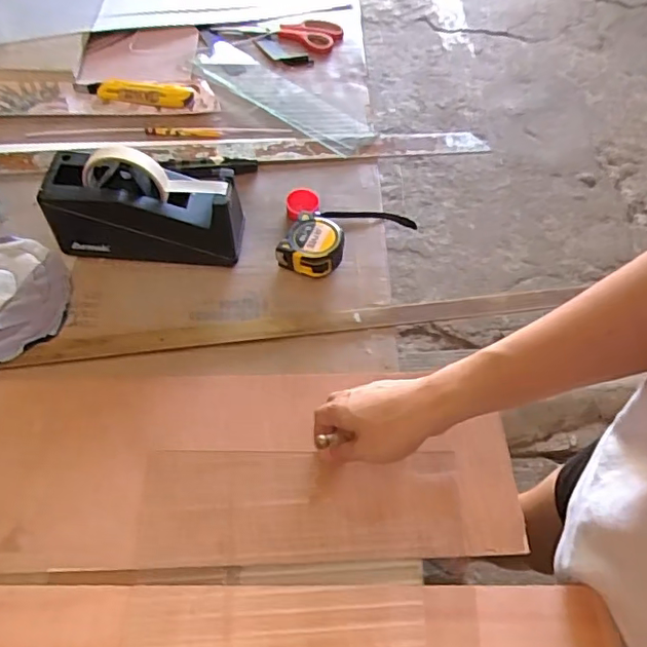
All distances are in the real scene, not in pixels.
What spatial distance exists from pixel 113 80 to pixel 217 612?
695mm

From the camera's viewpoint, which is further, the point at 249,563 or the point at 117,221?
the point at 117,221

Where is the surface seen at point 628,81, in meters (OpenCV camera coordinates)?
(1.138, -0.904, 2.172)

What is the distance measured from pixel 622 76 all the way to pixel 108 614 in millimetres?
2460

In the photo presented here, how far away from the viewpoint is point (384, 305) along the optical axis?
2.146 ft

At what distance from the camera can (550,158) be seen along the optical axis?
190.4 cm

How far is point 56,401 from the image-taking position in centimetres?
56.9

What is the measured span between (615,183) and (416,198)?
0.662 metres

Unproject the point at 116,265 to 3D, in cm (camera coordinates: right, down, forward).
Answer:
(-23.7, -6.6, 66.4)

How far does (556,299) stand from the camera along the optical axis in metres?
0.659

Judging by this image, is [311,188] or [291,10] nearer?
[311,188]

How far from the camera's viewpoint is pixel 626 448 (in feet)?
1.541

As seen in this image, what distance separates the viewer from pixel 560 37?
2.306 m

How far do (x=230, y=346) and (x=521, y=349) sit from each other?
31.4 cm

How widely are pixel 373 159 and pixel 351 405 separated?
16.68 inches

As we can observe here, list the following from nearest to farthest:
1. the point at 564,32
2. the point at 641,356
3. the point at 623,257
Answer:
the point at 641,356 → the point at 623,257 → the point at 564,32

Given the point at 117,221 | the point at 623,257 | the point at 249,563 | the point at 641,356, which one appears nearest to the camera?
the point at 641,356

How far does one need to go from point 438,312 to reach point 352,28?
568 mm

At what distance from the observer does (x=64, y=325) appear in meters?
0.620

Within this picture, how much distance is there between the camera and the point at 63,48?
837 millimetres

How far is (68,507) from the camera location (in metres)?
0.520

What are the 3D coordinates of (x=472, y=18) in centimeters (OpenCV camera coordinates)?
(60.0, -122.4, 233.5)

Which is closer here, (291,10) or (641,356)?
(641,356)
